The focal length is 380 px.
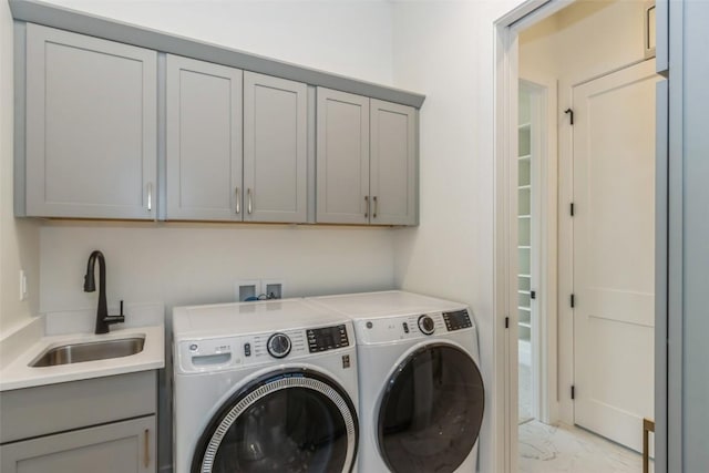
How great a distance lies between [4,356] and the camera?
1294 millimetres

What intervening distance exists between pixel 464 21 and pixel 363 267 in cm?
155

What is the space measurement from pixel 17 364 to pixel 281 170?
1.29 m

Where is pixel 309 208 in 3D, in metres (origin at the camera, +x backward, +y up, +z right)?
(-2.05, 0.15, -0.24)

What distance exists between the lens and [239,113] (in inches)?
72.7

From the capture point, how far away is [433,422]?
1679mm

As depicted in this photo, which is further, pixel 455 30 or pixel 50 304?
pixel 455 30

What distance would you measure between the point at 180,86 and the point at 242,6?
81 cm

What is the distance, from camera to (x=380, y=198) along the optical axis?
88.7 inches

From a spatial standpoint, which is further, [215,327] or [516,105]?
[516,105]

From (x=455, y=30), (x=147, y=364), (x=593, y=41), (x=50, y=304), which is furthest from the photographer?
(x=593, y=41)

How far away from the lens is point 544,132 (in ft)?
8.77

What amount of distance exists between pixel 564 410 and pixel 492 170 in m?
1.93

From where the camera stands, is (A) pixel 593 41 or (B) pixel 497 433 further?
(A) pixel 593 41

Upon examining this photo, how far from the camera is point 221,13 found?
2117 mm

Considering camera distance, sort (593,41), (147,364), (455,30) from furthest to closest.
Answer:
1. (593,41)
2. (455,30)
3. (147,364)

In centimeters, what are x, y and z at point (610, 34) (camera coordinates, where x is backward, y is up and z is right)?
(-242, 128, 163)

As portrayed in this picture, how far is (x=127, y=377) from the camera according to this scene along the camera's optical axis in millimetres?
1340

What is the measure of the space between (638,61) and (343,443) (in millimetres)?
2652

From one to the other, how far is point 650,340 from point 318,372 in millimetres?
2057

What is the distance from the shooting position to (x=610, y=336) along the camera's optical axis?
2439 millimetres

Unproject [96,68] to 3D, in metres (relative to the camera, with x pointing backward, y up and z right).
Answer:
(-1.56, 0.69, -1.06)

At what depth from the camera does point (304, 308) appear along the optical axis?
1.88 m
